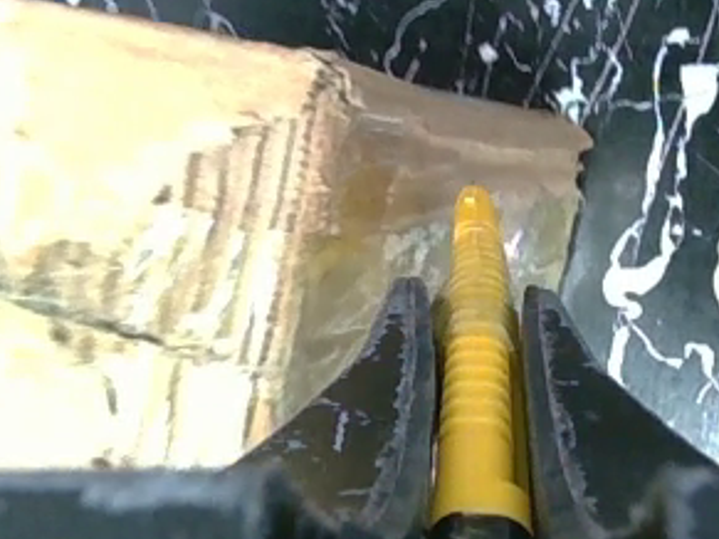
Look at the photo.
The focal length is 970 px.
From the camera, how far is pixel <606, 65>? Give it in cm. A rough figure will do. Approx. 34 cm.
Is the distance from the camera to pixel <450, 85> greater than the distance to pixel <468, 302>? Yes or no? Yes.
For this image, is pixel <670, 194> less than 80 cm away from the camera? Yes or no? Yes.
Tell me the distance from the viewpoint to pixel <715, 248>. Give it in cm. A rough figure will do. Approx. 34 cm.
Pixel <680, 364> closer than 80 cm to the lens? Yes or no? Yes.
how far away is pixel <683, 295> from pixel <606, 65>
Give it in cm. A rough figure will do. Approx. 9 cm.
